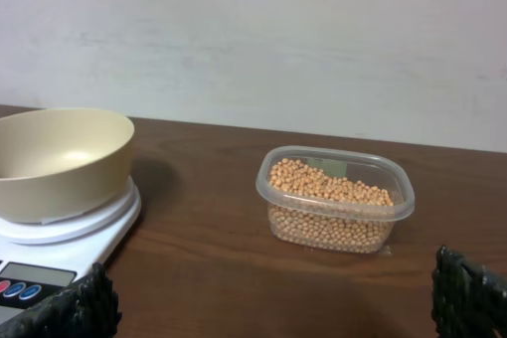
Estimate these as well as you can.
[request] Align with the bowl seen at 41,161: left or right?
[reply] left
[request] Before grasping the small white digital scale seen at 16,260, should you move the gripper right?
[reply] no
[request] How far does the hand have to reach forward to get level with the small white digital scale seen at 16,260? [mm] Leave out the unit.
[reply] 156
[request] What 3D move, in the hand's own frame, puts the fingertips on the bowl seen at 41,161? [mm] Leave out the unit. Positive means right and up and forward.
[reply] -267, -71, 279
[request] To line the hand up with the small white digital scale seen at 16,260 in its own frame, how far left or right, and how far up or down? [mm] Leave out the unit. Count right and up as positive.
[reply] -224, -117
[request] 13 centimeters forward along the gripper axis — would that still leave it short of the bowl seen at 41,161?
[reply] yes
